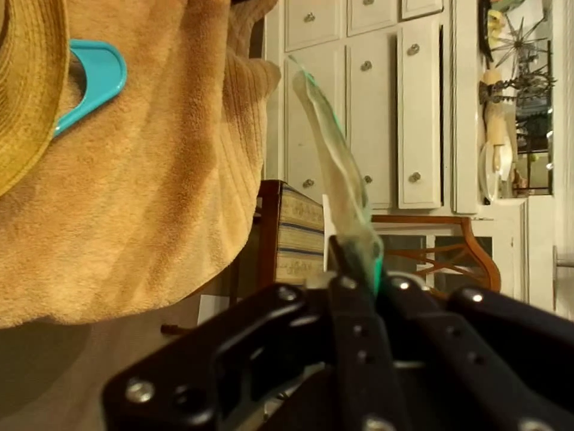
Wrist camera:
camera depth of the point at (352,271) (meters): 0.14
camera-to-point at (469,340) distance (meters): 0.10
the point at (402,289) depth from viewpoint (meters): 0.13
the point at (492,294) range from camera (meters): 0.12
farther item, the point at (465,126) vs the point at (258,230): point at (465,126)
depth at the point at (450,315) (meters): 0.11
